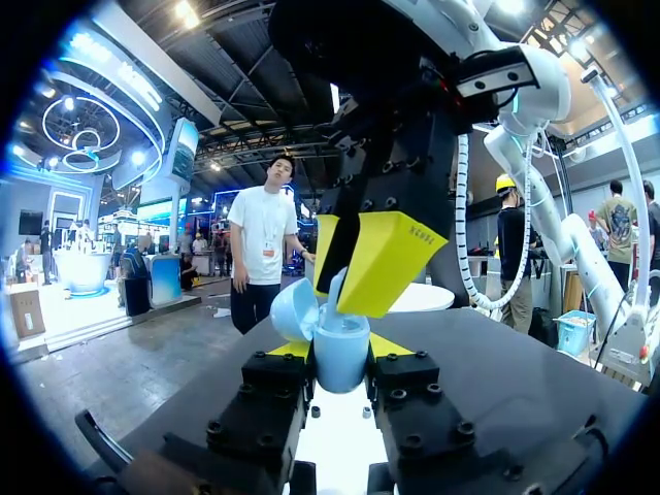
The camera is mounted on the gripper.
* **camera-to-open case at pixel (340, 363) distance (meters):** 0.08
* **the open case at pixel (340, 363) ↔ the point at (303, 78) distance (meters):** 4.19
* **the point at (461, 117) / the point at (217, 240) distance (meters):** 5.79
